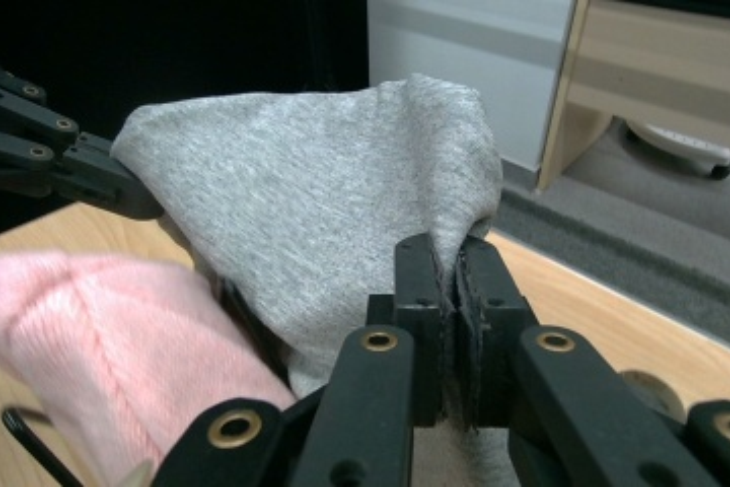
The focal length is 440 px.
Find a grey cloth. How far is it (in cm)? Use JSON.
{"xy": [297, 179], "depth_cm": 16.8}
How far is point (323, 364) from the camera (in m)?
0.143
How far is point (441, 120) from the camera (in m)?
0.134
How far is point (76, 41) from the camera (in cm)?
115.2
